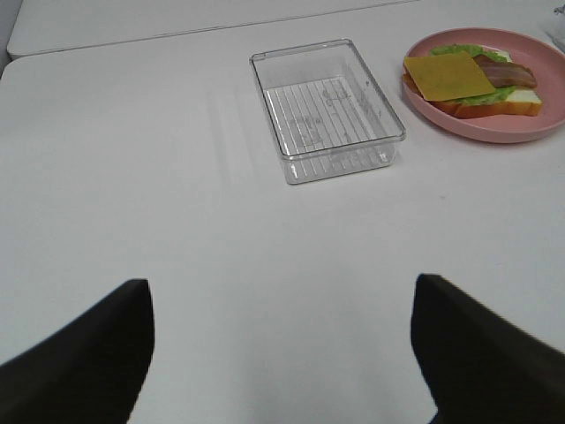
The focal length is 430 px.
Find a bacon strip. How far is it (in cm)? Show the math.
Pixel: (503, 74)
Endpoints: (482, 69), (536, 83)
Size in pixels = √((536 − 482)² + (83 − 69)²) = 56 px
Real size ≈ 6.5 cm
Distance from the camera = focal length × real size / size in pixels = 430 × 6.5 / 56 = 49.9 cm
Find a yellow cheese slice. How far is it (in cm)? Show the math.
Pixel: (444, 77)
Endpoints: (414, 80), (483, 72)
Size in pixels = √((483 − 414)² + (80 − 72)²) = 69 px
Real size ≈ 8.4 cm
Distance from the camera = focal length × real size / size in pixels = 430 × 8.4 / 69 = 52.3 cm
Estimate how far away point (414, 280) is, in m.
0.394
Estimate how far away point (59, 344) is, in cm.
8.4
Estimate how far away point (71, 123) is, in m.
0.547
